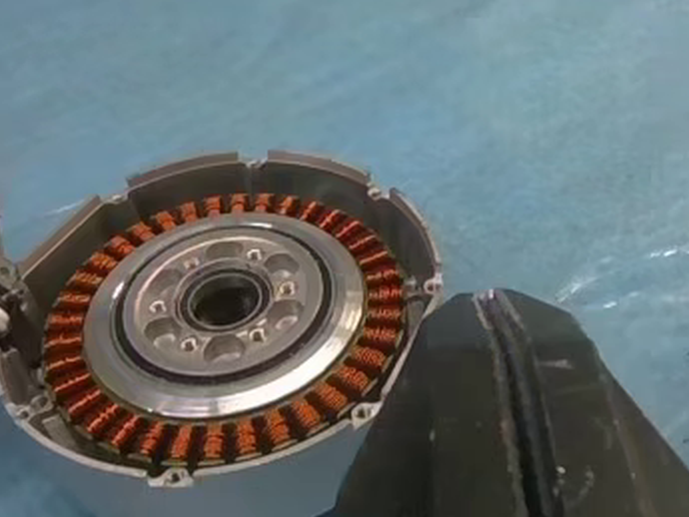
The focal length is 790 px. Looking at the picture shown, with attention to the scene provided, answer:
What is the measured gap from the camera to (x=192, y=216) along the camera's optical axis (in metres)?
0.196

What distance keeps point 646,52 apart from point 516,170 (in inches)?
3.63

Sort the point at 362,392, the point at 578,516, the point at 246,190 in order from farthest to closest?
the point at 246,190 → the point at 362,392 → the point at 578,516

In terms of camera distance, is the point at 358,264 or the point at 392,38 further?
the point at 392,38

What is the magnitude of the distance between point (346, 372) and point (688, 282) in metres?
0.102

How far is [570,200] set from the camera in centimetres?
23.1

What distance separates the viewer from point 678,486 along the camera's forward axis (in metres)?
0.067

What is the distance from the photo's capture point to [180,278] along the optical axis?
0.179m

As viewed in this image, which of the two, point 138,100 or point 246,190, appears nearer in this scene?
point 246,190

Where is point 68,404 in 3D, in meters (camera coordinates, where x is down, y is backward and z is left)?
(0.028, -0.157, 0.053)

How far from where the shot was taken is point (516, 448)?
6.8 centimetres

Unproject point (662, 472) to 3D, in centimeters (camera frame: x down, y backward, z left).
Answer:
(1.9, -6.7, -2.8)

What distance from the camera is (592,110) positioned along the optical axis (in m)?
0.266

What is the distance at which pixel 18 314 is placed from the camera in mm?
171

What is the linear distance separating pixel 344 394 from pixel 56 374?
5.9cm

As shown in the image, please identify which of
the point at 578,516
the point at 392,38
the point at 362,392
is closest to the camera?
the point at 578,516

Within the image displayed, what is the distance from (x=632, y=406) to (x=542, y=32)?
0.855ft

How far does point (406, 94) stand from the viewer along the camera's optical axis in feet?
0.921

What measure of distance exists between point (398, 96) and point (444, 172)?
48 mm

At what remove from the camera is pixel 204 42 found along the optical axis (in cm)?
31.9

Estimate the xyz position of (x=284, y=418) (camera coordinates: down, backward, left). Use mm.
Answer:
(31, -152, 11)

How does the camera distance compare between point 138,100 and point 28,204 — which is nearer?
point 28,204

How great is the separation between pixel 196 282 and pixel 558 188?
11.7 centimetres
